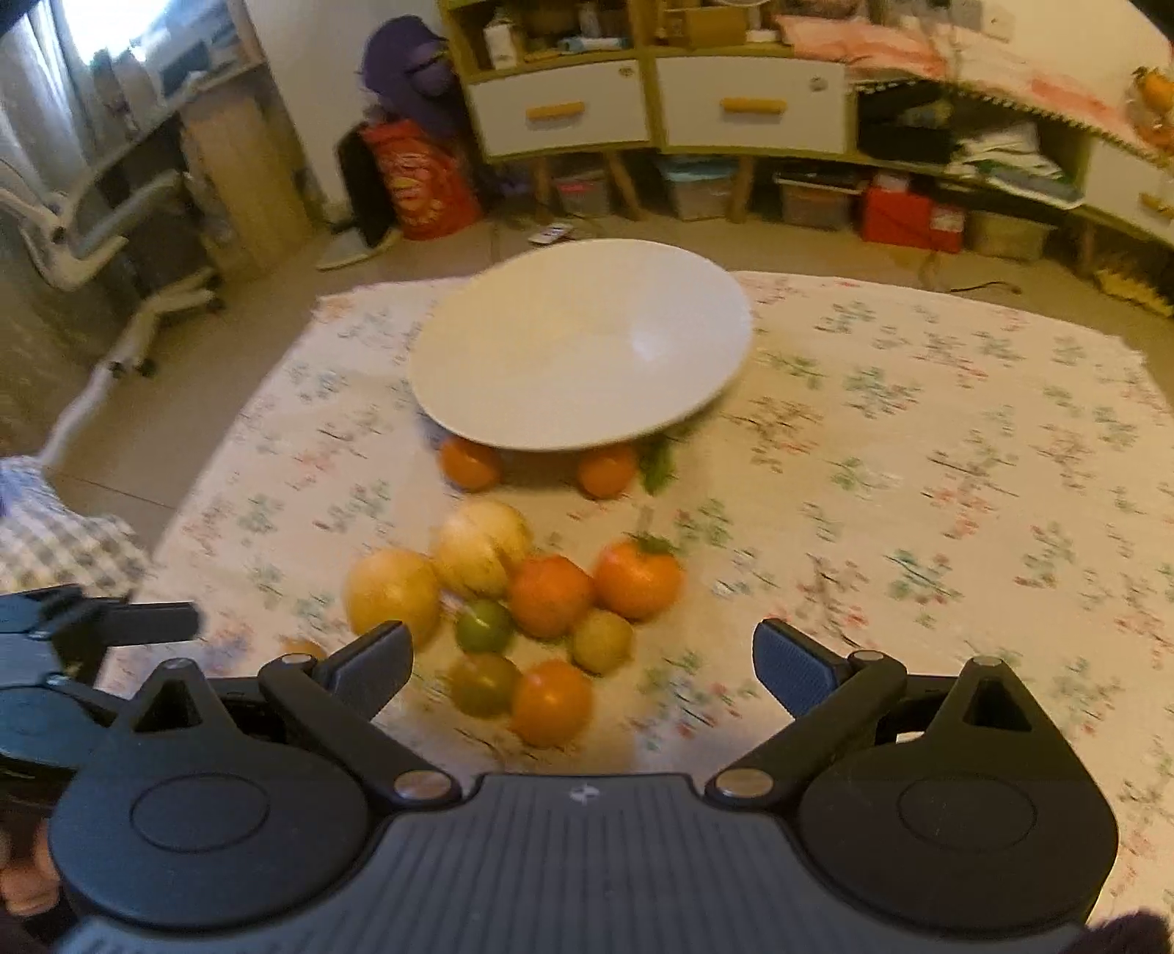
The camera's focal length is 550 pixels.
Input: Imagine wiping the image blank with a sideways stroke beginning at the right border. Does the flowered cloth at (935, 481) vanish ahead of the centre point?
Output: yes
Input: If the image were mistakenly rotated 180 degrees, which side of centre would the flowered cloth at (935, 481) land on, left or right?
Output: left
